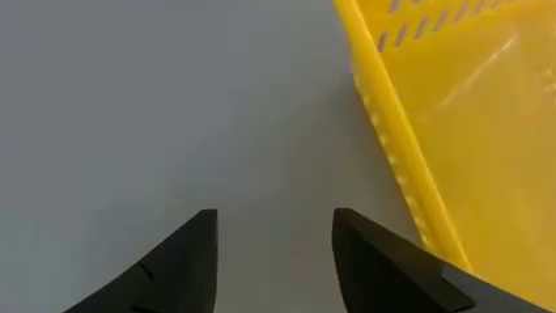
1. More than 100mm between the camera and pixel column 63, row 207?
Yes
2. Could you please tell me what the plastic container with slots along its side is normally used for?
It is normally used for holding or carrying items.
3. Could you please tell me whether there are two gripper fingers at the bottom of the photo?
Yes, two gripper fingers are visible at the bottom.
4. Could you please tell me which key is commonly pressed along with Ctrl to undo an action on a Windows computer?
The Z key.
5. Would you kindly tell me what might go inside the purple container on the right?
The container is actually yellow.
